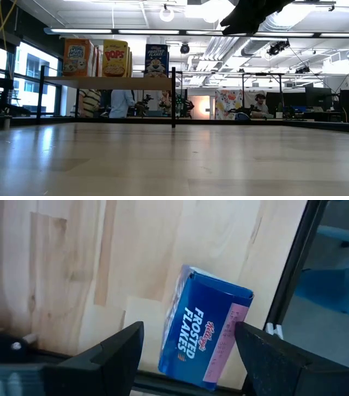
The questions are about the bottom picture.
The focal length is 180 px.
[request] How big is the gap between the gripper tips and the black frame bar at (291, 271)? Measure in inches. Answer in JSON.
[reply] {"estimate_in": 7.2}
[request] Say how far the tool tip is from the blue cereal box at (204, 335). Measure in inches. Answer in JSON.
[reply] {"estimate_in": 0.4}
